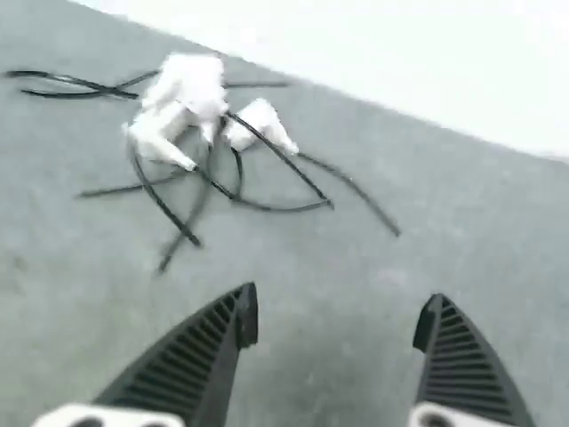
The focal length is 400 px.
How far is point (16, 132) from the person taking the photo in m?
0.284

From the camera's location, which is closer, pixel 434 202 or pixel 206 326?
pixel 206 326

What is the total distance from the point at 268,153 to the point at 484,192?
0.748 feet

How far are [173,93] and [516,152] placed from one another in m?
0.391

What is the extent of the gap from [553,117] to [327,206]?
377 mm

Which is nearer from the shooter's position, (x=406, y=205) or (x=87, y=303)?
(x=87, y=303)

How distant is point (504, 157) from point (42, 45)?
0.479 metres

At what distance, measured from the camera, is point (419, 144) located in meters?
0.426

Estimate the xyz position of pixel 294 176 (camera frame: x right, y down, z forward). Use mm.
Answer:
(2, -32, 344)

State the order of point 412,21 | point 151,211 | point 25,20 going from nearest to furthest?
point 151,211
point 25,20
point 412,21

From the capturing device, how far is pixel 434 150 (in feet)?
1.405

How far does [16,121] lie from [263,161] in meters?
0.184

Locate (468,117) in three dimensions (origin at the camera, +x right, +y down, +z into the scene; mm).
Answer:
(213, -116, 488)

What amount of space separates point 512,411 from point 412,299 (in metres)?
0.239

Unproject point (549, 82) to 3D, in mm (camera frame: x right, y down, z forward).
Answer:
(309, -158, 482)

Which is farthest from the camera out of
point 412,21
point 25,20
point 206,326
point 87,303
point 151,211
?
point 412,21

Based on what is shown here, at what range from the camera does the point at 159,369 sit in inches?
3.34

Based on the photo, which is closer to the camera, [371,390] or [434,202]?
[371,390]

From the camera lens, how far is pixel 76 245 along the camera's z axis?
25.1cm

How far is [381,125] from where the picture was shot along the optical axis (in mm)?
425

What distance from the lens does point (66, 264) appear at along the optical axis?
243 millimetres

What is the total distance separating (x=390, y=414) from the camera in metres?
0.253

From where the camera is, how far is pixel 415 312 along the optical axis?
302 mm
